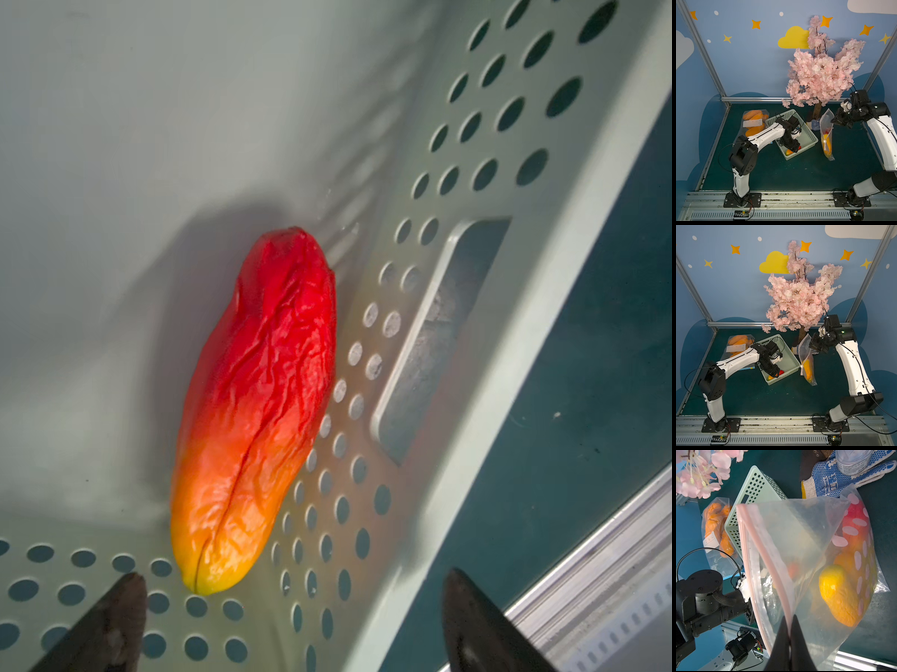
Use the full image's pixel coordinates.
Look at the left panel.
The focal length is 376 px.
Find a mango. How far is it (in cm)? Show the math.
Location: (255, 408)
Edge pixels: (190, 588), (313, 237)
Size in pixels = √((313 - 190)² + (588 - 237)²) = 372 px
Physical size ≈ 12.2 cm
Distance from the camera = focal length · physical size / size in pixels = 376 · 12.2 / 372 = 12.3 cm
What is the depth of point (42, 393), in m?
0.141
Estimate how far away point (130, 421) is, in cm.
15.3
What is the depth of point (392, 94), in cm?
13.9
